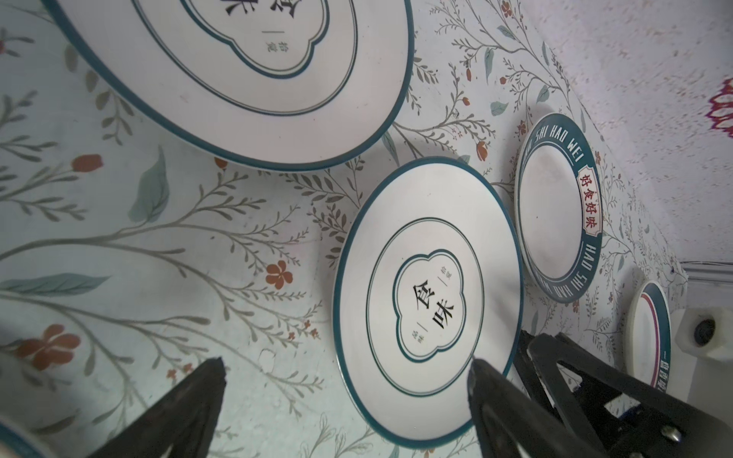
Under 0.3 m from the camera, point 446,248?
yes
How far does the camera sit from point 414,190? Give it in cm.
approximately 17.0 cm
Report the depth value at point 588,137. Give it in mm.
approximately 311 mm
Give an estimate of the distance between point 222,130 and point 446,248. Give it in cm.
approximately 16.1 cm
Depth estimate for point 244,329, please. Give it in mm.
approximately 128 mm
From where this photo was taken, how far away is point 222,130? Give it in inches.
approximately 4.7 in
